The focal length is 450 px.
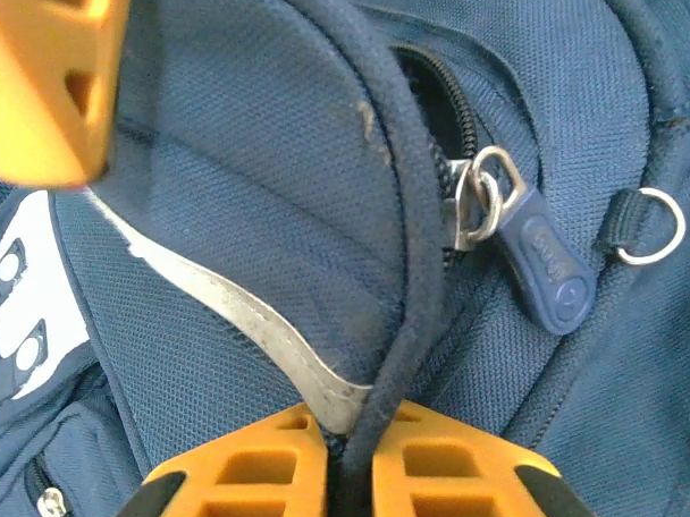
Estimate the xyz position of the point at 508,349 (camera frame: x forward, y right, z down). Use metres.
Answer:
(0.097, 0.036, 0.020)

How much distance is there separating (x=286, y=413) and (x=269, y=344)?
1.4cm

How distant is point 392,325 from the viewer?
7.3cm

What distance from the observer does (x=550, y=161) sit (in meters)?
0.101

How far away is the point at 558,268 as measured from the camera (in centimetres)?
9.2

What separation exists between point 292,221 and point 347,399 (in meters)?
0.031

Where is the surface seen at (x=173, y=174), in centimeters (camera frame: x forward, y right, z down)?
(8.1, -3.1, -1.5)

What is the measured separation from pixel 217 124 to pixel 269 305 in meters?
0.032

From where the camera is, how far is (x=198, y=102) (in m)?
0.074

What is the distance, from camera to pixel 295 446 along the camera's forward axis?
7.1 cm

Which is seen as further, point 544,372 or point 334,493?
point 544,372

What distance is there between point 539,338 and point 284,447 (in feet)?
0.200

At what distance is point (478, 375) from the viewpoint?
97mm

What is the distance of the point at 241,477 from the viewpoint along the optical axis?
7.0 centimetres

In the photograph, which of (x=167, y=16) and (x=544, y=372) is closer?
(x=167, y=16)

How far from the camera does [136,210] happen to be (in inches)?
3.35

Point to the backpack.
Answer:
(267, 178)
